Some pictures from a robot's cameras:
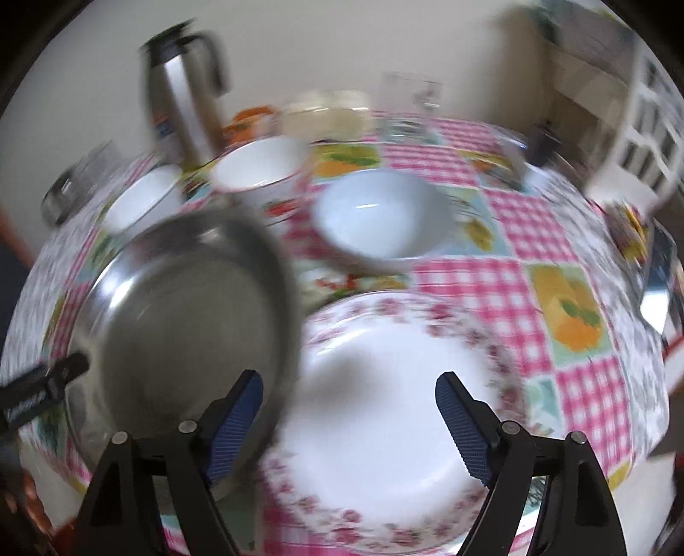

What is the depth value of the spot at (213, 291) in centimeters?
18.6 cm
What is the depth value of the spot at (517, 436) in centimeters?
6.1 cm
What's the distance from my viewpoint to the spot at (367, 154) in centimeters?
33.6 cm
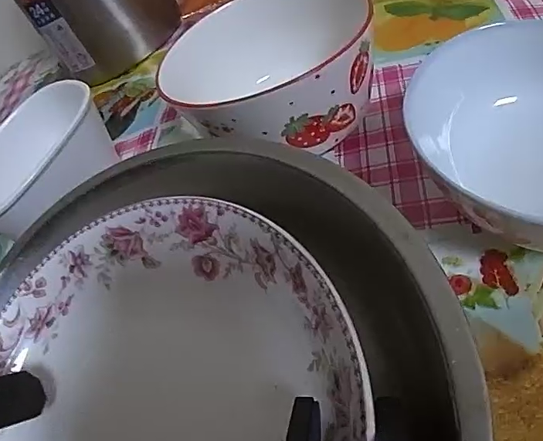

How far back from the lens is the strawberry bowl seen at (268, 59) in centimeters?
28.1 cm
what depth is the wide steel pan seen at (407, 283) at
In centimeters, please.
12.4 cm
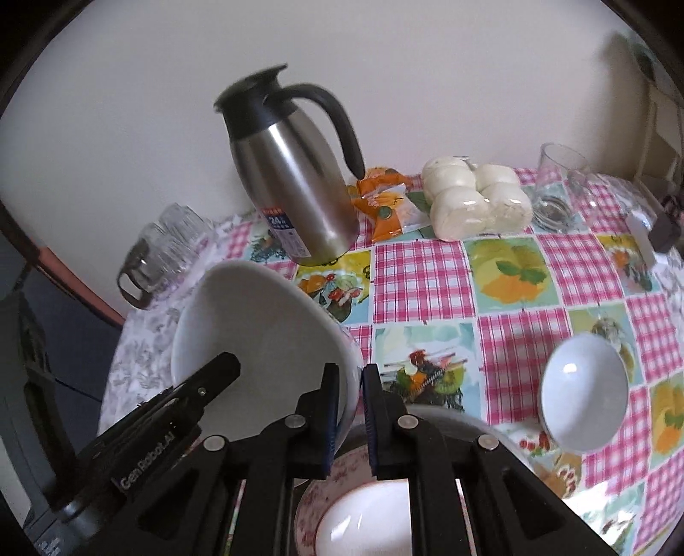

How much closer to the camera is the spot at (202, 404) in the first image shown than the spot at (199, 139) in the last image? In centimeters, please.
24.2 cm
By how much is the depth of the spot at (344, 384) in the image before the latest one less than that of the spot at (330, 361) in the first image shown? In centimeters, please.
6.4 cm
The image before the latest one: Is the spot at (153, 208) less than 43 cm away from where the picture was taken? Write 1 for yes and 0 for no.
1
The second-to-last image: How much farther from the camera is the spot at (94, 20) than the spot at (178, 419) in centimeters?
21.3 cm
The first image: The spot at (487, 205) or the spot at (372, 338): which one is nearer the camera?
The spot at (372, 338)
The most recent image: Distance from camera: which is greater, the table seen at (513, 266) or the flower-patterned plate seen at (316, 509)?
The table
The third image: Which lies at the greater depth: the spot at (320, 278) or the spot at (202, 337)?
The spot at (320, 278)
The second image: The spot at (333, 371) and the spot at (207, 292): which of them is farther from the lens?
The spot at (207, 292)
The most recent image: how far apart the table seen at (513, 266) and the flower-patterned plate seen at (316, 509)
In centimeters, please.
35.2 cm
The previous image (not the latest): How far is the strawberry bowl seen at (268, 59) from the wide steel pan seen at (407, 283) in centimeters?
19.9 cm
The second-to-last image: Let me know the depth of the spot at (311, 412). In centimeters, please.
10.3 cm
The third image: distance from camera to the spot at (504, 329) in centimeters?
25.7 cm
